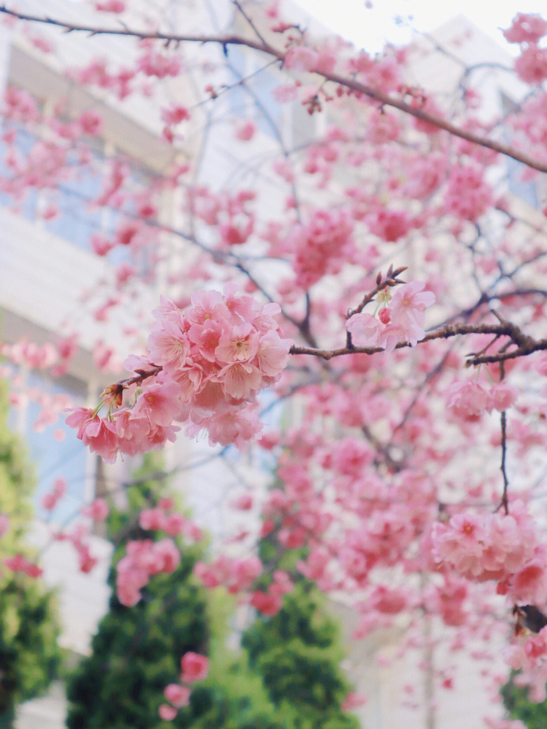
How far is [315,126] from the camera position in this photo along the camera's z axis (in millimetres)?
13914

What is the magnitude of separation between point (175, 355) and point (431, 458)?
6.50 meters

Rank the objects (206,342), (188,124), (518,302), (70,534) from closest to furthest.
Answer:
1. (206,342)
2. (518,302)
3. (70,534)
4. (188,124)

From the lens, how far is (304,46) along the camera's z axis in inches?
135

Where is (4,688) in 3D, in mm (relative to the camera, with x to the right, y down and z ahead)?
(-2051, 2474, 6156)

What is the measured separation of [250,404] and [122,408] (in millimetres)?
305

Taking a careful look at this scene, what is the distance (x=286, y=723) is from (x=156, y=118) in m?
7.49

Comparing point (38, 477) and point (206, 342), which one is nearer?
point (206, 342)

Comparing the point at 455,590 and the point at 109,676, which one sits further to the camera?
the point at 109,676

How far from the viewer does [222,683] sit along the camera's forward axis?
6.62 metres

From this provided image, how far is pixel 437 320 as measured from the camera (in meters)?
11.9

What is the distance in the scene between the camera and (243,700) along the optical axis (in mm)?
6656

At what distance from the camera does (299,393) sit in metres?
8.90

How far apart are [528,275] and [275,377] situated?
10.6 m

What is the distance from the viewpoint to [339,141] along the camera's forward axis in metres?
8.05

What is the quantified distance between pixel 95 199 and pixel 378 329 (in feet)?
18.2

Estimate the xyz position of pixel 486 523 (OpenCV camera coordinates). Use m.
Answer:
(0.66, 0.49, 2.51)

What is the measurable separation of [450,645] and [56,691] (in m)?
4.43

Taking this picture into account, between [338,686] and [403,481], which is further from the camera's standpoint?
[338,686]

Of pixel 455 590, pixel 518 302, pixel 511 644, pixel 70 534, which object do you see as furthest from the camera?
pixel 70 534

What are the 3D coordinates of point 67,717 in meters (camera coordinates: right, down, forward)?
(-1.63, 2.79, 6.36)

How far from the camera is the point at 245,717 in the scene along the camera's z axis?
258 inches

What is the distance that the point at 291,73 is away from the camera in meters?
3.89
